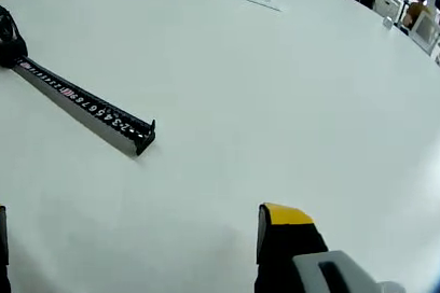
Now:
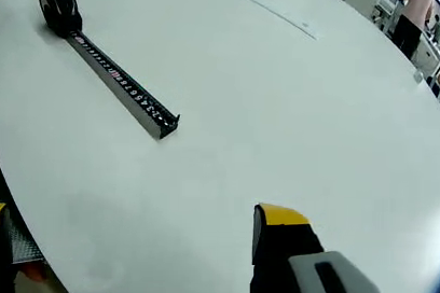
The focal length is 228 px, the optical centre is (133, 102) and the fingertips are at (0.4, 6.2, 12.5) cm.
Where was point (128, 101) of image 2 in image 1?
[89, 120]
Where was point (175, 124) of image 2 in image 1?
[151, 133]
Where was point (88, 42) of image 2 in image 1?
[35, 65]
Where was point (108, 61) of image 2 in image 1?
[58, 81]
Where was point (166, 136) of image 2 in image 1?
[143, 150]
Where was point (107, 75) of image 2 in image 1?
[60, 96]
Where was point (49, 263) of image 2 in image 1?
out of view
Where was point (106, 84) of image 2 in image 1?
[60, 106]
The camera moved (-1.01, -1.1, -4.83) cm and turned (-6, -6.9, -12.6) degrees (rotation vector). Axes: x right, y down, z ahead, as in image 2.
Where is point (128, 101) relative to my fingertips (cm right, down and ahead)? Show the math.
Match in image 1: (89, 120)
Lens distortion: small
Without the rotation = (89, 120) rotated by (6, 6.9, 12.6) degrees = (117, 89)
Shift in y = 89 − 101 = -12 px
Pixels from centre = 89 − 102 = -13 px
Depth = (focal length × move down − pixels from centre × move ahead) ÷ shift = (228 × (-1.1) − (-13) × (-4.83)) ÷ (-12) = (-250.8 − 62.79) ÷ (-12) = -313.59 ÷ (-12) = 26.1 cm
Right of the camera = (x − centre x) × depth ÷ focal length = (128 − 133) × 26.1 ÷ 228 = -0.6 cm
Down from the camera = (y − centre y) × depth ÷ focal length = (101 − 102) × 26.1 ÷ 228 = -0.1 cm
Offset = (right, down, depth) − fingertips = (-0.6, -0.1, 26.1) − (0.4, 6.2, 12.5) = (-1.0, -6.3, 13.6) cm
Between the fingers? no
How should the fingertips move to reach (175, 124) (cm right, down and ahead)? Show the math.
Match in image 1: (151, 133)
Lens distortion: small
Without the rotation = (151, 133) rotated by (6, 6.9, 12.6) degrees = (174, 116)
Shift in y = 116 − 124 = -8 px, too small to triangulate
Depth by eye ≈ 23.4 cm
Right of the camera = (x − centre x) × depth ÷ focal length = (175 − 133) × 23.4 ÷ 228 = 4.3 cm
Down from the camera = (y − centre y) × depth ÷ focal length = (124 − 102) × 23.4 ÷ 228 = 2.3 cm
Offset = (right, down, depth) − fingertips = (4.3, 2.3, 23.4) − (0.4, 6.2, 12.5) = (3.9, -3.9, 10.9) cm
Between the fingers? no
